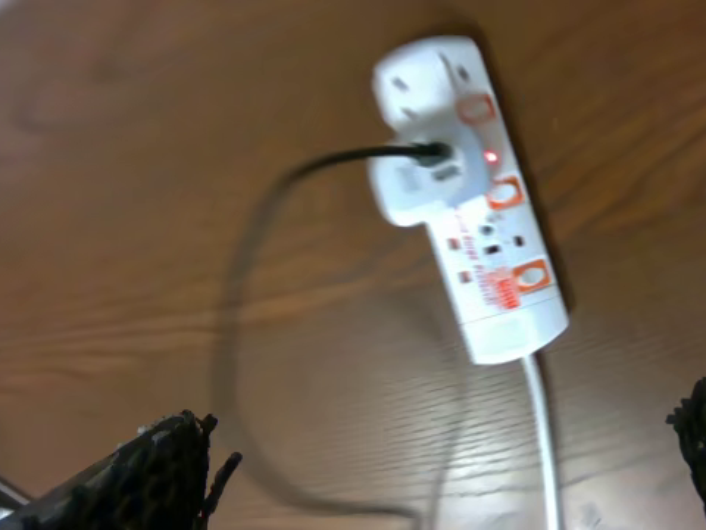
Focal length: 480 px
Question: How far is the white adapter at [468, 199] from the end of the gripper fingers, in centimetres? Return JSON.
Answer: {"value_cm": 19.5}

